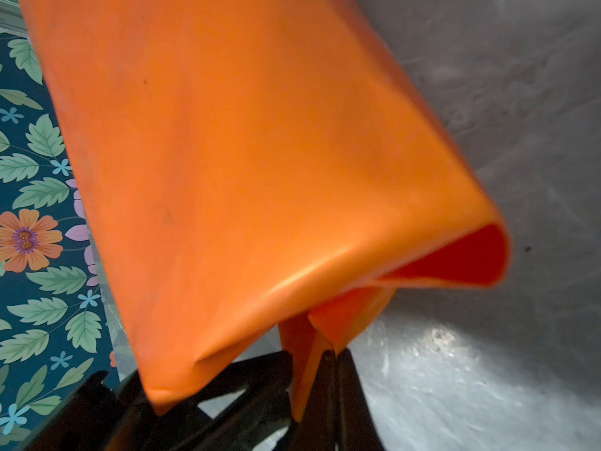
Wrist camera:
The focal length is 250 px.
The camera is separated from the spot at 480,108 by 79 mm.
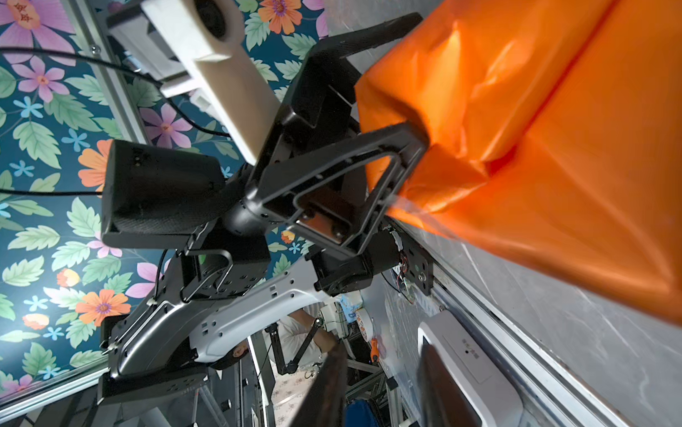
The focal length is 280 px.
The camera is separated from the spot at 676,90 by 35 mm.
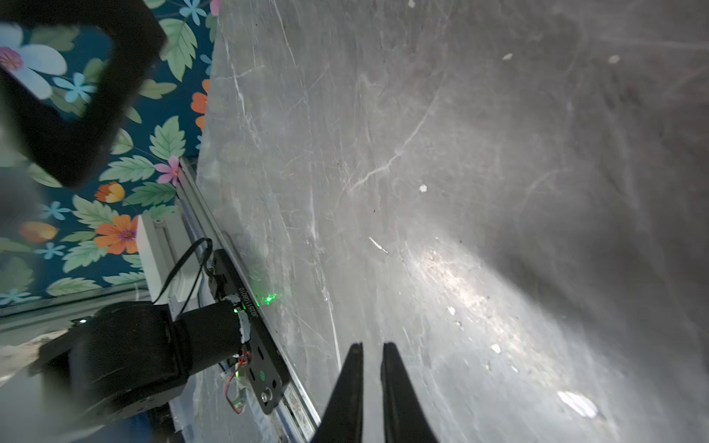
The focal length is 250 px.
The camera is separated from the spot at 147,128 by 404 mm.
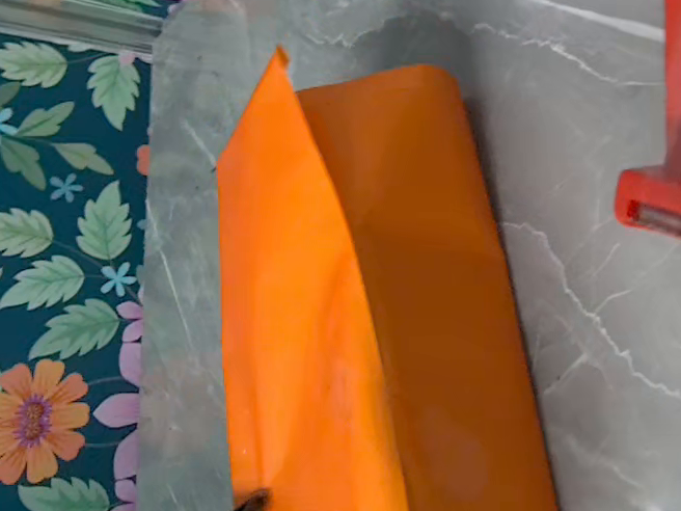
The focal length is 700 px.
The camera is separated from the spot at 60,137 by 852 mm.
